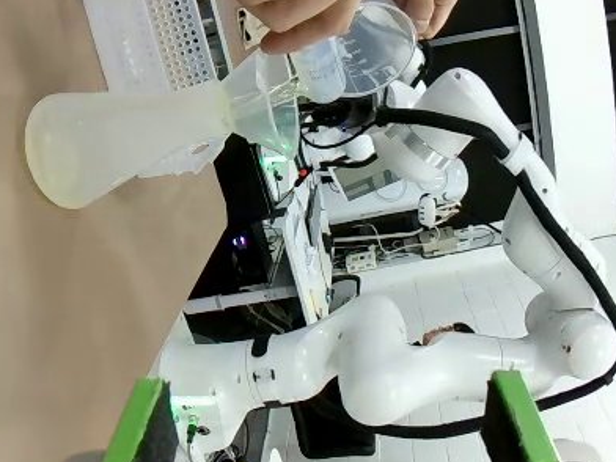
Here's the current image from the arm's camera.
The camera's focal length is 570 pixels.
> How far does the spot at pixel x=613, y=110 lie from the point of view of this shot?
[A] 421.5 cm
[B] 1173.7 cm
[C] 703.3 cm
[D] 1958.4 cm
A
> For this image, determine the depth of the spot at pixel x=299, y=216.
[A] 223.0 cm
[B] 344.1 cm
A
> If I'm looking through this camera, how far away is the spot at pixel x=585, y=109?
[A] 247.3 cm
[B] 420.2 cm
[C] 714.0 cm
B
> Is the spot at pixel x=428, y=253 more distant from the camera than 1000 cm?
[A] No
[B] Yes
A
